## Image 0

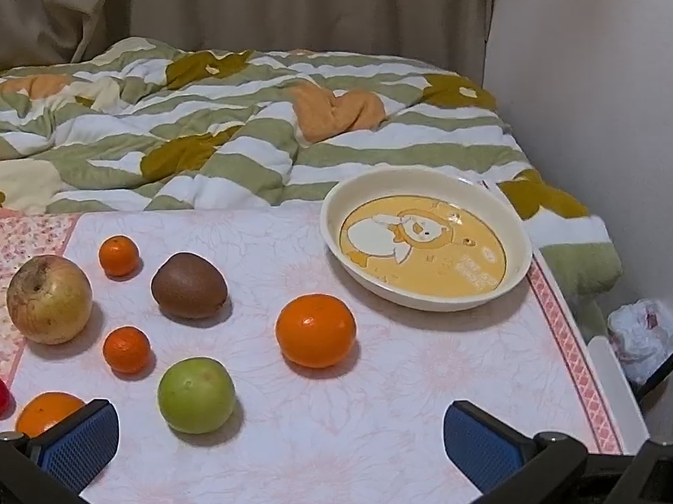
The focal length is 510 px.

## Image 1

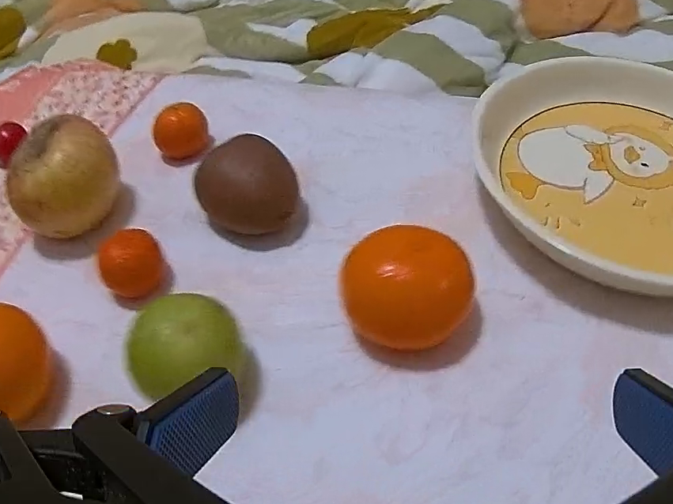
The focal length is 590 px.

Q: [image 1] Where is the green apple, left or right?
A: Left.
